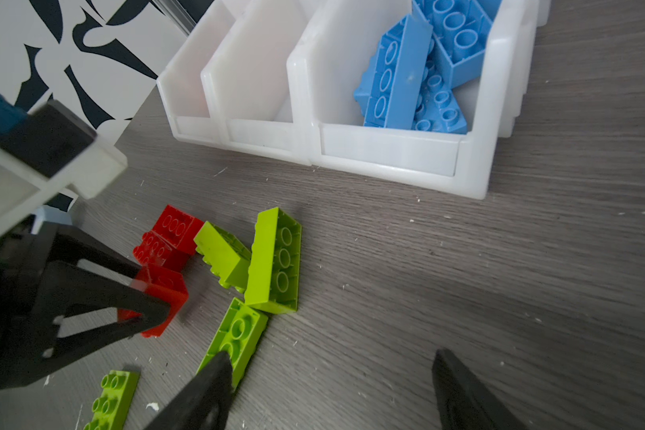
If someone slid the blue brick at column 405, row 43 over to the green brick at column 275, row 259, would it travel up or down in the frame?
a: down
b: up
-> a: down
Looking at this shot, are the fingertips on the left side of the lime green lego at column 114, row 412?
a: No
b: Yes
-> a: No
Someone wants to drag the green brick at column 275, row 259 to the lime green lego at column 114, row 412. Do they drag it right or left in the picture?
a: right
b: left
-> b: left
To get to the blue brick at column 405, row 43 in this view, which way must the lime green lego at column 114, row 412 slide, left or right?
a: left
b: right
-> b: right
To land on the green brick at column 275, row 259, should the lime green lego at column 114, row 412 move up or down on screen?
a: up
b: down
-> a: up
